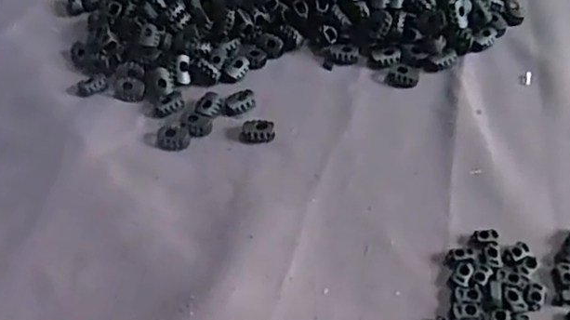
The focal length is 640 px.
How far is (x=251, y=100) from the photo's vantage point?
1.501 feet

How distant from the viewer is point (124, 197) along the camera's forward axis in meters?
0.40

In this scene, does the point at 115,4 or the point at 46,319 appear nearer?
the point at 46,319

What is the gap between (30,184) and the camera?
406 mm

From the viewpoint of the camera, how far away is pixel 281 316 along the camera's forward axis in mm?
349

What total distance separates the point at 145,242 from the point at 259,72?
0.538ft

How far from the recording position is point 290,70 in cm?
48.2

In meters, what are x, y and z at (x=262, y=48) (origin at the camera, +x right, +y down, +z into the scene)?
(-0.017, -0.085, 0.487)

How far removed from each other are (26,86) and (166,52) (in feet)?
0.35

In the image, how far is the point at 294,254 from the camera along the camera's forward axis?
37.7 centimetres

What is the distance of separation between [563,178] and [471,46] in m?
0.12

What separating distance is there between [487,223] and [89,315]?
0.783 ft

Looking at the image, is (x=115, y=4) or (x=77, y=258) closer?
(x=77, y=258)

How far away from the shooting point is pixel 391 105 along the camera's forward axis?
45.5 centimetres

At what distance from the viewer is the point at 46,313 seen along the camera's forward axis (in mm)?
355

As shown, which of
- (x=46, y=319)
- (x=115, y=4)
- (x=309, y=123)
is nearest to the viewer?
(x=46, y=319)

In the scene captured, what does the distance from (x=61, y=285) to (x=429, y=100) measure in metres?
0.27

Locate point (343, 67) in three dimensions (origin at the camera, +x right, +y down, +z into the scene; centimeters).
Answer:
(4.4, -7.0, 48.4)

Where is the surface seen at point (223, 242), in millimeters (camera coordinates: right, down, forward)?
(-37, 49, 380)

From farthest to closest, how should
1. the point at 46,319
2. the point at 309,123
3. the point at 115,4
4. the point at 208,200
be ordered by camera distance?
the point at 115,4
the point at 309,123
the point at 208,200
the point at 46,319

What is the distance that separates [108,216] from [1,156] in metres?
0.09

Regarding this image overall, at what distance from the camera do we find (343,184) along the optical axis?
41.5cm

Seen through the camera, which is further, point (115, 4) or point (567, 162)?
point (115, 4)
